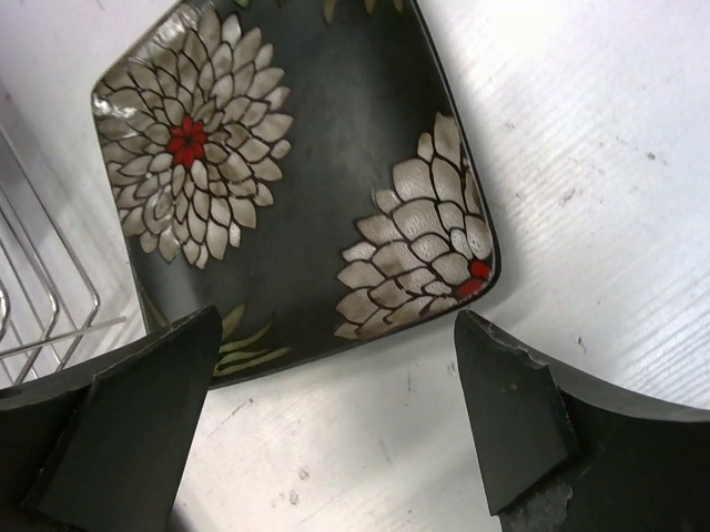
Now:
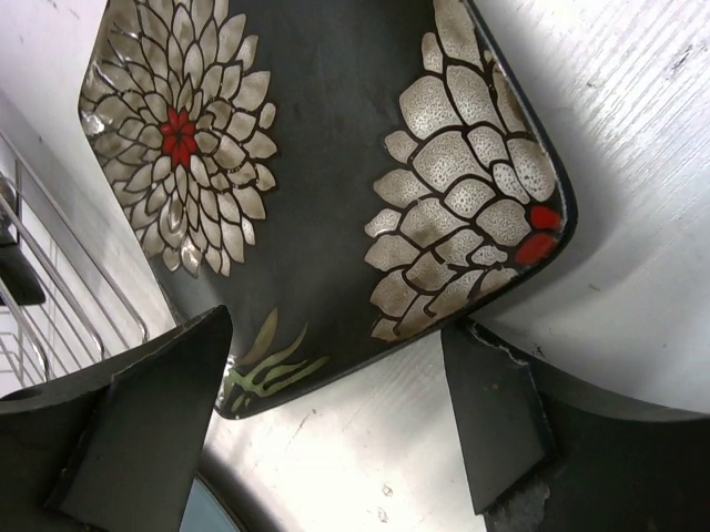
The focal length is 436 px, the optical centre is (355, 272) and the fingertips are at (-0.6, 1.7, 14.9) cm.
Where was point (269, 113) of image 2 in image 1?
[282, 147]
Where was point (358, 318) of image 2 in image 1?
[323, 320]
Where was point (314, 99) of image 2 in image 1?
[326, 149]
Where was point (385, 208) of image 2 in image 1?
[363, 242]
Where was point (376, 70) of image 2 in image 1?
[381, 144]
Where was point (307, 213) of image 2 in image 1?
[296, 232]
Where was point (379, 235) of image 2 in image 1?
[354, 261]
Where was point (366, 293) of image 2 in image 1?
[333, 303]
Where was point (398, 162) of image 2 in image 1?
[382, 211]
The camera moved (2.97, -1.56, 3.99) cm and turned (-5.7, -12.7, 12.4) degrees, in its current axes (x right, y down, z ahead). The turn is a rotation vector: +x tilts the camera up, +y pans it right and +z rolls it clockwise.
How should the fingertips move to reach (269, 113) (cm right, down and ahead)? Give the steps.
Same point in image 1: (282, 147)
Lens distortion: small
Without the rotation = (282, 147) rotated by (5.7, 12.7, -12.4) degrees = (348, 110)
Disparity in x = 348 - 269 = 79 px
Pixels from centre = 348 - 355 = -7 px
Depth = (focal length * move right - pixels from centre * move ahead) / disparity = (436 * 2.97 - (-7) * 3.99) / 79 = (1294.92 - (-27.93)) / 79 = 1322.85 / 79 = 16.7 cm
Right of the camera = (x - centre x) * depth / focal length = (269 - 355) * 16.7 / 436 = -3.3 cm
Down from the camera = (y - centre y) * depth / focal length = (113 - 272) * 16.7 / 436 = -6.1 cm
From the fingertips = (right, down, depth) - fingertips = (-3.3, -6.1, 16.7) - (-0.6, 1.7, 14.9) = (-2.7, -7.8, 1.8) cm
Between the fingers? no
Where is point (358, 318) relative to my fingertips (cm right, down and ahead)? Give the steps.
Same point in image 1: (323, 320)
Lens distortion: small
Without the rotation = (323, 320) rotated by (5.7, 12.7, -12.4) degrees = (426, 272)
Disparity in x = 426 - 358 = 68 px
Pixels from centre = 426 - 355 = 71 px
Depth = (focal length * move right - pixels from centre * move ahead) / disparity = (436 * 2.97 - 71 * 3.99) / 68 = (1294.92 - 283.29) / 68 = 1011.63 / 68 = 14.9 cm
Right of the camera = (x - centre x) * depth / focal length = (358 - 355) * 14.9 / 436 = 0.1 cm
Down from the camera = (y - centre y) * depth / focal length = (318 - 272) * 14.9 / 436 = 1.6 cm
From the fingertips = (right, down, depth) - fingertips = (0.1, 1.6, 14.9) - (-0.6, 1.7, 14.9) = (0.7, -0.1, 0.0) cm
Between the fingers? yes
